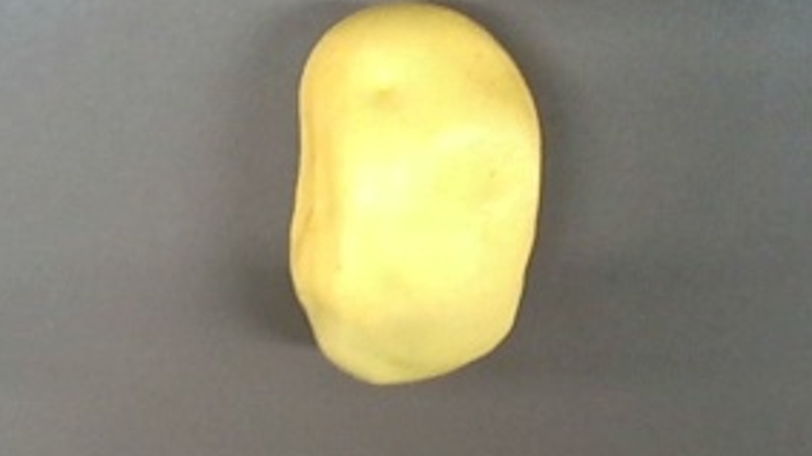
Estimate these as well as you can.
### Width of the potato at (414,216) greater than 3 in?
No.

### Give me the longest visible dimension of the potato at (414,216).
3.4 in.

